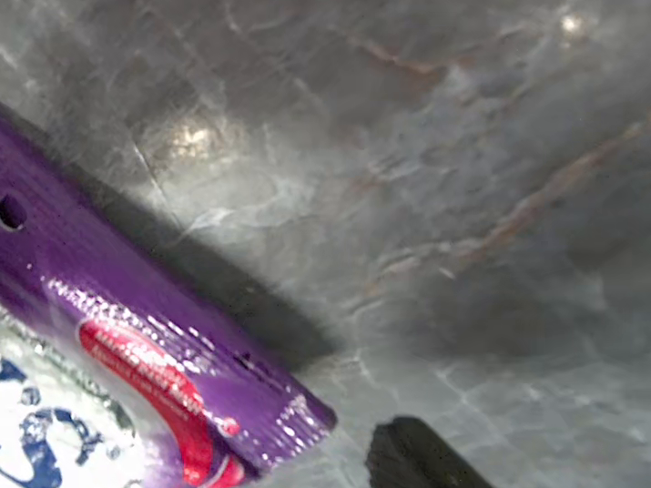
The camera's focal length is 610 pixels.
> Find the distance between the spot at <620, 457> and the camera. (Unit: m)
It's roughly 0.135 m from the lens.
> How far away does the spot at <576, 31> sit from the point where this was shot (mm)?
Maybe 92 mm.
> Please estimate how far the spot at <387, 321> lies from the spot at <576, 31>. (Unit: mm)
My estimate is 53 mm.
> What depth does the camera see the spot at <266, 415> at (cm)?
Estimated at 11.6 cm.
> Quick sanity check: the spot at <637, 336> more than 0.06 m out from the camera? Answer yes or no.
yes
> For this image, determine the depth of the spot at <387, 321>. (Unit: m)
Roughly 0.121 m from the viewpoint.
